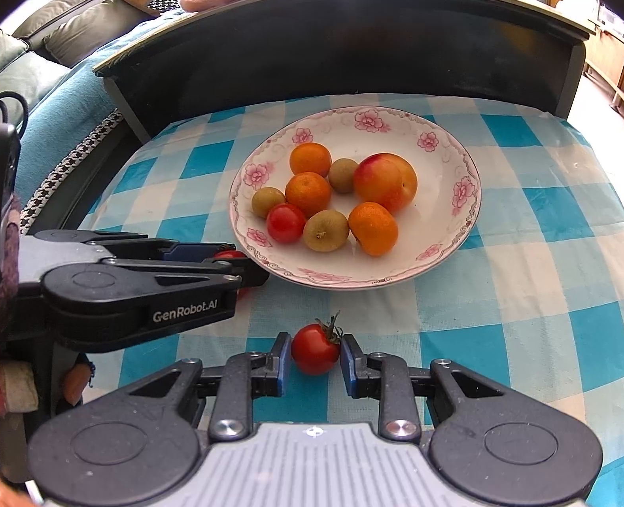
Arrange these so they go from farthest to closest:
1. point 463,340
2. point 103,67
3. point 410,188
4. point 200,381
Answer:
point 103,67, point 410,188, point 463,340, point 200,381

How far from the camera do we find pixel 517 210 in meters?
0.191

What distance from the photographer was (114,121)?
0.389 metres

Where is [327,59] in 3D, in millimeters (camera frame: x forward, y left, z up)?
(280, -17, 220)

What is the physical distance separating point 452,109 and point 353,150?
0.444 ft

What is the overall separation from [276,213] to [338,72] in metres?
0.214

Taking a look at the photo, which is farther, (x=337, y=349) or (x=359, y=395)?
(x=337, y=349)

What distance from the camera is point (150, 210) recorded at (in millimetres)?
277

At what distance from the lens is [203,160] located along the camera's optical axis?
12.04 inches

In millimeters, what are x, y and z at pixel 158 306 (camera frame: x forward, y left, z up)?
(89, 52, -17)

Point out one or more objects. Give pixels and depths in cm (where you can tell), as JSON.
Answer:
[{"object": "smaller stemmed tomato", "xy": [314, 349], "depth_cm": 12.9}, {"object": "teal-covered sofa", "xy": [54, 108]}, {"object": "flowered white plate", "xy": [463, 194], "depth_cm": 18.1}]

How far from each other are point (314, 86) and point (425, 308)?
0.285m

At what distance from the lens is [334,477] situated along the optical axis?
41 mm

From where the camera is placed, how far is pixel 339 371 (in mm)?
165

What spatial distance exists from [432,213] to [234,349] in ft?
0.546

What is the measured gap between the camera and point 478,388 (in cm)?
7.0

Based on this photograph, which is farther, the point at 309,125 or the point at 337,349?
the point at 309,125

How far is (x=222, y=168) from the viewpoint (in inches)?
11.44
